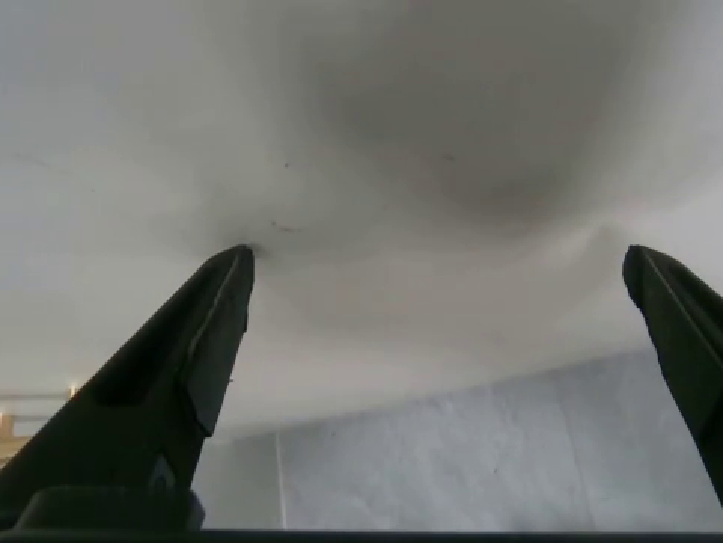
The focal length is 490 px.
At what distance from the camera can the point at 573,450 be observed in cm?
64.8

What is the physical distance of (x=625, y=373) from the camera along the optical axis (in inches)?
24.23

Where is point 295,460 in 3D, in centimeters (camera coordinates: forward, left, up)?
(95.6, 12.3, -36.2)

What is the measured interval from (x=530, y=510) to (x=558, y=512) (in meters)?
0.039

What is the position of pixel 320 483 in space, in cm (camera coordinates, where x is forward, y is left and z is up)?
(92.1, 7.5, -39.3)

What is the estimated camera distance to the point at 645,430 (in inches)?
23.42

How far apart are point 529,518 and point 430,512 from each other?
0.166m

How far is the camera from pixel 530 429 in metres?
0.688

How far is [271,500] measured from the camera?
0.891m

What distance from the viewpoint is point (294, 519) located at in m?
0.935

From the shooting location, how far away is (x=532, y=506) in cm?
67.2

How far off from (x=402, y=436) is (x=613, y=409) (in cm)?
34.3

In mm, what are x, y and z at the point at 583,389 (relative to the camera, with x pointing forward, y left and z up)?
(649, -305, -163)

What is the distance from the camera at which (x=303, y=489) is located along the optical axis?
94.3cm

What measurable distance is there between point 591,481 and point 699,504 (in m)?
0.126

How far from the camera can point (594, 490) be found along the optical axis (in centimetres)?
62.3

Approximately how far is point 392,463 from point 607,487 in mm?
347

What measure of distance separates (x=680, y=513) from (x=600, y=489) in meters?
0.094
